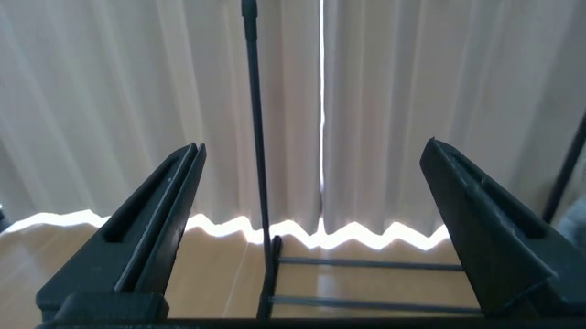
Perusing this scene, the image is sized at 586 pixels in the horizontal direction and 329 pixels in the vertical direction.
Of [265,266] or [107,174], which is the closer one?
[265,266]

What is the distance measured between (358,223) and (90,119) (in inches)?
40.76

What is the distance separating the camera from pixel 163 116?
100.8 cm

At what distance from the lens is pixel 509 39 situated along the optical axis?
77.6 centimetres

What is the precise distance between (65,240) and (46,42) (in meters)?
0.754

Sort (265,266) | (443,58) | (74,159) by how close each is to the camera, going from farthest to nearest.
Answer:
(74,159) → (265,266) → (443,58)

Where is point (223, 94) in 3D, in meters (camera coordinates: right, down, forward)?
(-0.203, -0.215, 0.942)

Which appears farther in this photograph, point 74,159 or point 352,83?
point 74,159

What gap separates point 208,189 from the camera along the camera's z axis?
3.711 ft

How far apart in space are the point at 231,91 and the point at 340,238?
66.2cm

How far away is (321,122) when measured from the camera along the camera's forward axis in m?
0.945

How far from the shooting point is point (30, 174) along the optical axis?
1208 mm

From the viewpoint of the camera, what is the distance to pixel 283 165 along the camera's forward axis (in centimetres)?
107.4

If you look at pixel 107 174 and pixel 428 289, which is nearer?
pixel 428 289

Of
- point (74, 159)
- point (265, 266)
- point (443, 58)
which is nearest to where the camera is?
point (443, 58)

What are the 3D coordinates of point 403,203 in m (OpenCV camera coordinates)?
(0.415, 0.148, 1.068)

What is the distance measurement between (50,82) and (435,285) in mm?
1415

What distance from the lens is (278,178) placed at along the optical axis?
1092 mm

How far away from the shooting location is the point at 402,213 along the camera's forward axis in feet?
3.568

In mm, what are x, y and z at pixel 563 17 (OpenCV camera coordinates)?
(681, -356, 730)

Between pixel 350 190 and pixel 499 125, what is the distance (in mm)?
498

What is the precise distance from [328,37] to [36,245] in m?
1.347

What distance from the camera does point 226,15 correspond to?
81.9 cm
